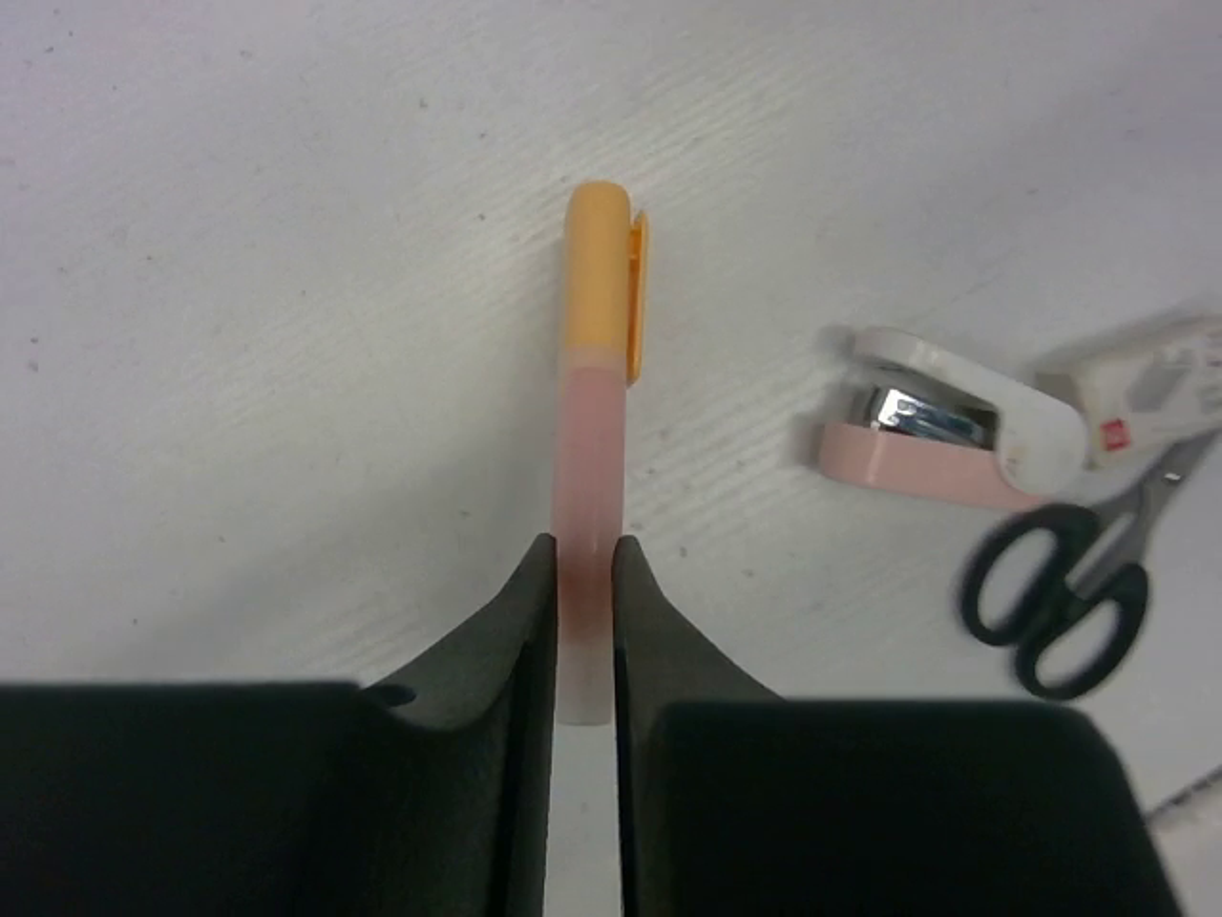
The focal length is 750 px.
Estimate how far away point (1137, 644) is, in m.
0.233
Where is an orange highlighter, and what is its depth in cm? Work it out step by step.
Position in the image: (604, 239)
Opposite edges: (582, 723), (609, 183)
Span in pixels = sqrt((609 - 582)^2 + (723 - 183)^2) = 541 px
True span: about 11.6 cm
Depth = focal length * true span / span in pixels = 750 * 11.6 / 541 = 16.1 cm
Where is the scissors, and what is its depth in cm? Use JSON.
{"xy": [1054, 602], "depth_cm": 22.5}
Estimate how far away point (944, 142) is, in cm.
20.5
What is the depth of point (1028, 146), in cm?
20.8
